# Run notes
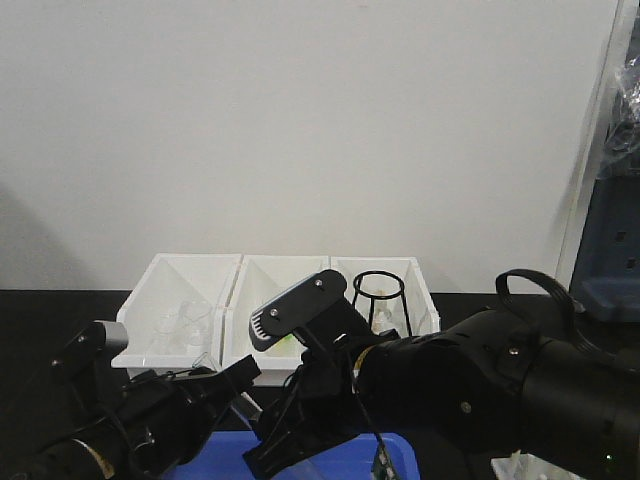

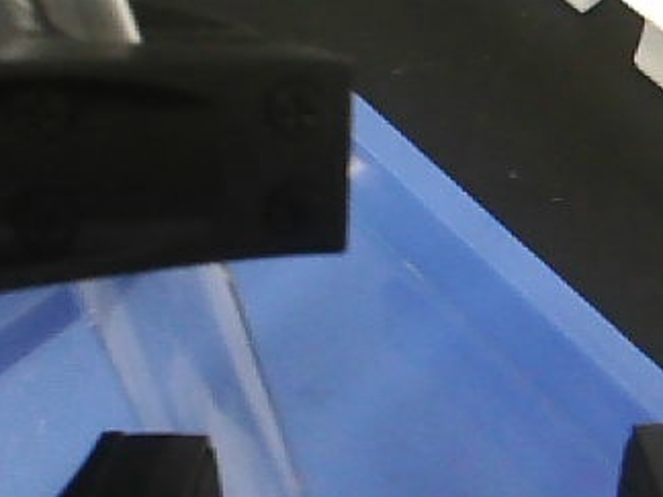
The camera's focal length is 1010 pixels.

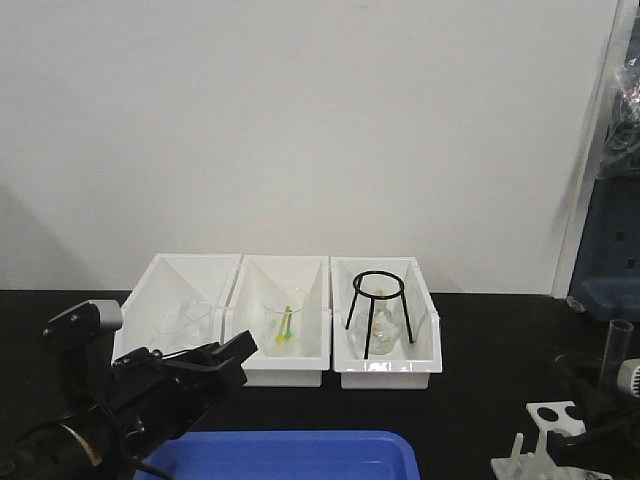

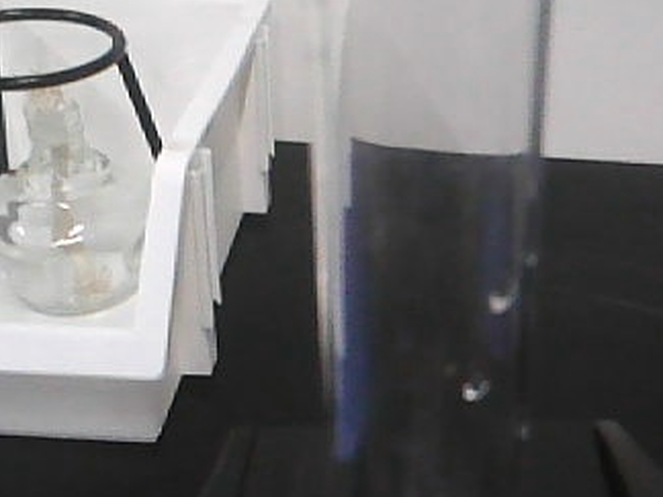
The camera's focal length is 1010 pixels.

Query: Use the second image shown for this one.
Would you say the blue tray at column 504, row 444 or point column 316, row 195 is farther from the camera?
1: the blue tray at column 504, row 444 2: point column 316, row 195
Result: 1
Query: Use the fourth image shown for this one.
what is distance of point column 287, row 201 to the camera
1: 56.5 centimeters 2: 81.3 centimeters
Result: 1
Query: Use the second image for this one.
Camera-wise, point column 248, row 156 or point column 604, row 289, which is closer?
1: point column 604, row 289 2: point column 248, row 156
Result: 2
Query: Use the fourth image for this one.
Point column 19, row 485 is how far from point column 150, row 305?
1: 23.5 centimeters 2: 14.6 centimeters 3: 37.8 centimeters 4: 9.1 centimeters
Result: 4
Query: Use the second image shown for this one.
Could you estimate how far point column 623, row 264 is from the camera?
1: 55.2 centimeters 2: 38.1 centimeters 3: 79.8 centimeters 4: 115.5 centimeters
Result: 2
